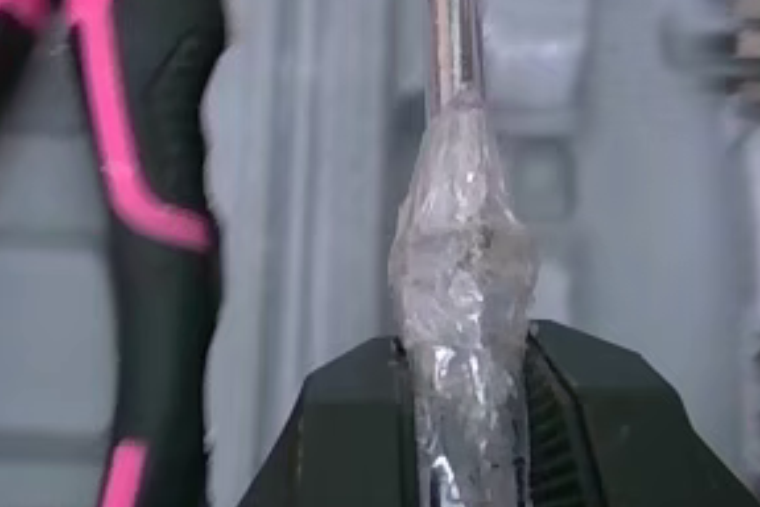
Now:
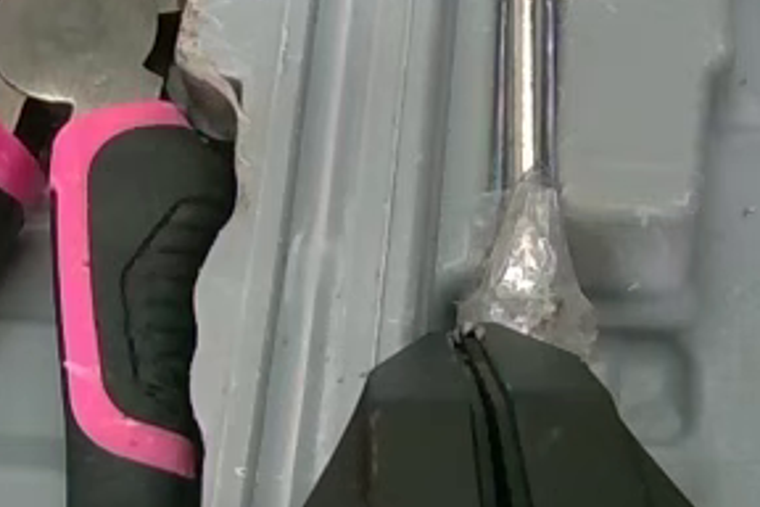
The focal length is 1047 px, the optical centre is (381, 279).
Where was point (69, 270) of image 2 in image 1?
[102, 90]
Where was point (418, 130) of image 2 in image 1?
out of view
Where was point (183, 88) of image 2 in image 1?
out of view
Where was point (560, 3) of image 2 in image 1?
out of view
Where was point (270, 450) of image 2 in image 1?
[279, 227]
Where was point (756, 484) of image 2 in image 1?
[622, 245]
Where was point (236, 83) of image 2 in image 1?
out of view
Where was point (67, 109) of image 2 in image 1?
out of view
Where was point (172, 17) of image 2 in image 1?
out of view
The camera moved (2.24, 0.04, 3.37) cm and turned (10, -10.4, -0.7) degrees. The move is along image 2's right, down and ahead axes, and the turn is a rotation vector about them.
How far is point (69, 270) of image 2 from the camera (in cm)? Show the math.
In image 1: (102, 90)
Lens distortion: small
Corrected for the turn = (102, 90) rotated by (-10, 10.4, 0.7) degrees = (303, 276)
Disparity in x = 303 - 69 = 234 px
Pixels from centre = 303 - 381 = -78 px
Depth = (focal length * move right - pixels from centre * move ahead) / disparity = (1047 * 2.24 - (-78) * 3.37) / 234 = (2345.28 - (-262.86)) / 234 = 2608.14 / 234 = 11.1 cm
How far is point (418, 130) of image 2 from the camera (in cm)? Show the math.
In image 1: out of view, so can't triangulate
Depth ~ 11.2 cm
